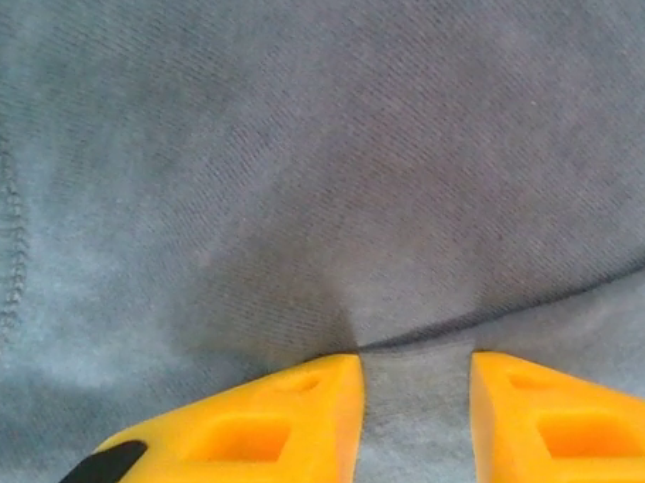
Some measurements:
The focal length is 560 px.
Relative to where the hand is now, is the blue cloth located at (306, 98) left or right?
Left.

